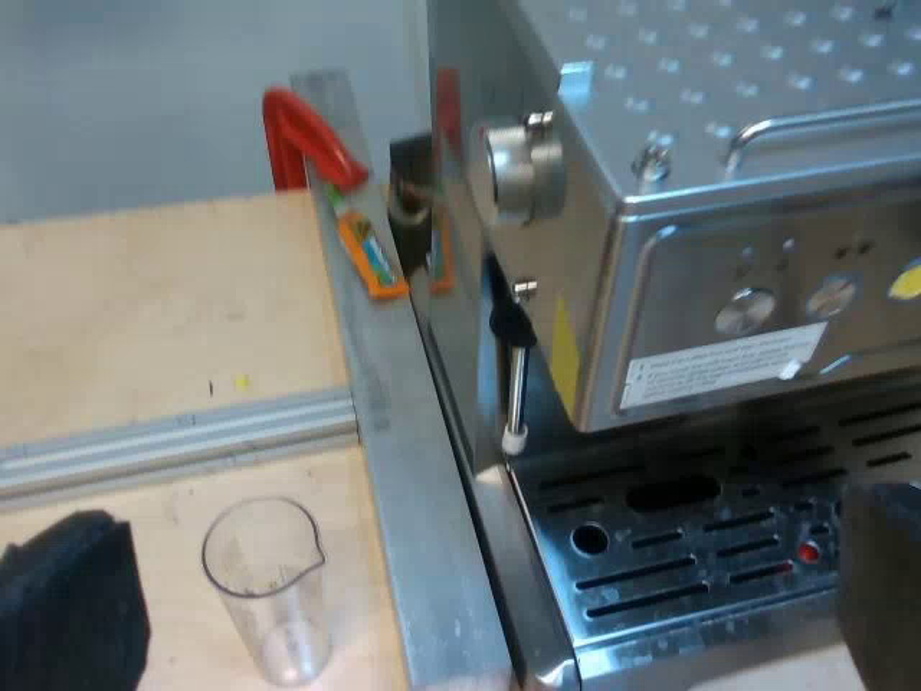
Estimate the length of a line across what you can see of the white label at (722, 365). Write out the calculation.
True span ~ 6.7 cm
Edge pixels: (625, 385), (814, 348)
Span in pixels = sqrt((814 - 625)**2 + (385 - 348)**2) = 193 px
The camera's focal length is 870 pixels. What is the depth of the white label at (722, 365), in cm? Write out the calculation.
Distance from the camera = focal length * true span / span in pixels = 870 * 6.7 / 193 = 30.2 cm
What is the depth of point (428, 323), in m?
0.57
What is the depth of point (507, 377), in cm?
44.5
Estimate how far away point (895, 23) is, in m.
0.29
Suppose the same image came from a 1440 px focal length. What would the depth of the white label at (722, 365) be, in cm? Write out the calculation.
Distance from the camera = focal length * true span / span in pixels = 1440 * 6.7 / 193 = 50.0 cm
